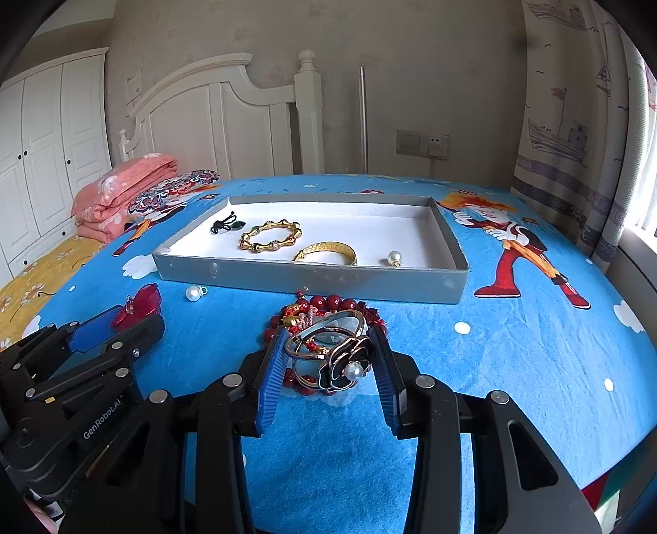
1. Taking depth into account, what's the distance between the point at (452, 100) and the point at (457, 319)? In cm, please.
80.5 cm
2. The point at (372, 159) is how far from the camera? In cm, please.
83.7 cm
3. How far does the point at (251, 415) lie from the point of view of this shot? In cm, please.
6.2 cm
4. Find the distance between the point at (455, 336) and the camera. In cm, please.
15.9 cm
